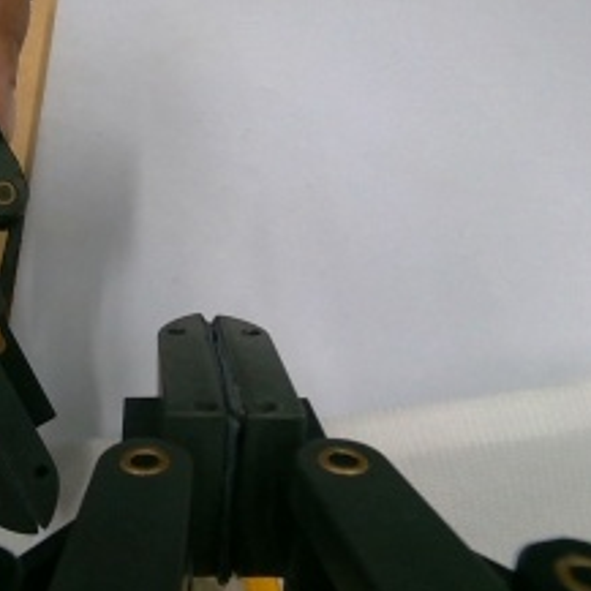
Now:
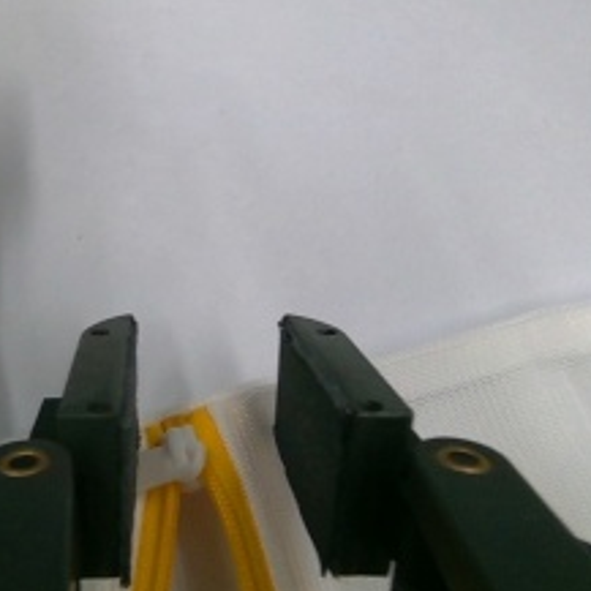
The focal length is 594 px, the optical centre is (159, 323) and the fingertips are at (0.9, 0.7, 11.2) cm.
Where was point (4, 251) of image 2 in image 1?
[109, 284]
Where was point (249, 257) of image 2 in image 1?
[316, 314]
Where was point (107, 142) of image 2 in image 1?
[206, 202]
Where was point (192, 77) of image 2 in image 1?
[286, 153]
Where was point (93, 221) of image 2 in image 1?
[187, 268]
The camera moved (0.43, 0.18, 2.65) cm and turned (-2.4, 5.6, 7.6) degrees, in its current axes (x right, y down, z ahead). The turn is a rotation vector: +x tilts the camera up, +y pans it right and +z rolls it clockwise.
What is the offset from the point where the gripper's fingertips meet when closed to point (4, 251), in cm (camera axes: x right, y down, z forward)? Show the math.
In image 1: (109, 284)
Lens distortion: small
With the camera's turn undone = (109, 284) rotated by (2.4, -5.6, -7.6) degrees = (43, 269)
Shift in x = 43 - 4 = 39 px
Pixels from centre = 43 - 159 = -116 px
Depth = (focal length · move right - pixels from centre · move ahead) / shift = (594 · 0.43 - (-116) · 2.65) / 39 = (255.42 - (-307.4)) / 39 = 562.82 / 39 = 14.4 cm
Right of the camera = (x - centre x) · depth / focal length = (4 - 159) · 14.4 / 594 = -3.8 cm
Down from the camera = (y - centre y) · depth / focal length = (251 - 323) · 14.4 / 594 = -1.7 cm
From the fingertips = (right, down, depth) - fingertips = (-3.8, -1.7, 14.4) - (0.9, 0.7, 11.2) = (-4.7, -2.4, 3.2) cm
Is that point where the fingertips would close? no
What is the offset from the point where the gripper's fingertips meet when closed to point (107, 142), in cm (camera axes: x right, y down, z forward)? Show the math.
In image 1: (206, 202)
Lens distortion: small
With the camera's turn undone = (206, 202) rotated by (2.4, -5.6, -7.6) degrees = (130, 175)
Shift in y = 175 - 142 = 33 px
Pixels from centre = 175 - 323 = -148 px
Depth = (focal length · move down - pixels from centre · move ahead) / shift = (594 · 0.18 - (-148) · 2.65) / 33 = (106.92 - (-392.2)) / 33 = 499.12 / 33 = 15.1 cm
Right of the camera = (x - centre x) · depth / focal length = (107 - 159) · 15.1 / 594 = -1.3 cm
Down from the camera = (y - centre y) · depth / focal length = (142 - 323) · 15.1 / 594 = -4.6 cm
From the fingertips = (right, down, depth) - fingertips = (-1.3, -4.6, 15.1) - (0.9, 0.7, 11.2) = (-2.2, -5.3, 3.9) cm
Is that point where the fingertips would close? no
